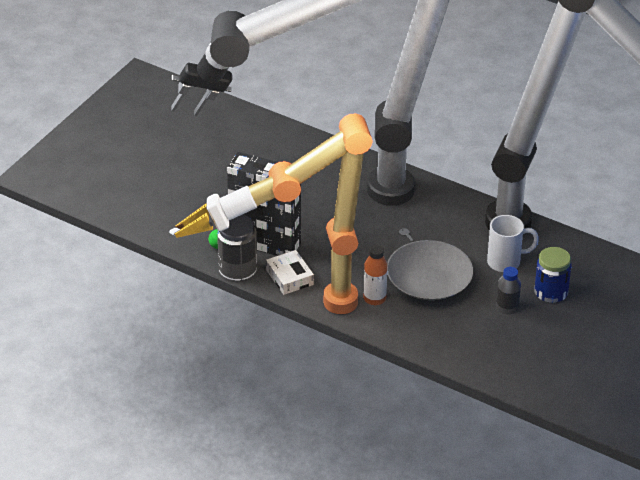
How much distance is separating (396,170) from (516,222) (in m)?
0.309

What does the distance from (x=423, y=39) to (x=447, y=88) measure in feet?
5.886

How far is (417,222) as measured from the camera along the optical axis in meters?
4.507

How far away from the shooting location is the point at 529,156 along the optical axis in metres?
4.351

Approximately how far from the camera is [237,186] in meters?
4.331

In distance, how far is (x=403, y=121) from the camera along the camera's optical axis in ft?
14.482

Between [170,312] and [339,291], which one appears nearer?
[339,291]

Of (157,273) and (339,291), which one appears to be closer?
(339,291)

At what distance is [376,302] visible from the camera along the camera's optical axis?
4303 mm

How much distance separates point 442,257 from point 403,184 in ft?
0.767

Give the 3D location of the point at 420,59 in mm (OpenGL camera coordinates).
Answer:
(212, 381, -4298)

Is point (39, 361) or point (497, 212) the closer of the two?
point (497, 212)

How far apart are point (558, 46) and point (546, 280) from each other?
1.648ft

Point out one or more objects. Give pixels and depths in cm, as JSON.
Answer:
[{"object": "bowl", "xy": [429, 269], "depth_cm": 438.7}, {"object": "jar", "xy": [553, 274], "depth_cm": 425.8}]

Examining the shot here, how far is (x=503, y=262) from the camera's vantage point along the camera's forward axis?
14.336 feet

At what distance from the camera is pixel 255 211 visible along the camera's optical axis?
171.59 inches

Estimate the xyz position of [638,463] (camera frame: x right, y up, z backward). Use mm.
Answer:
(625, -439, -3995)

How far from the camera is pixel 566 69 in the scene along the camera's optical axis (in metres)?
6.123
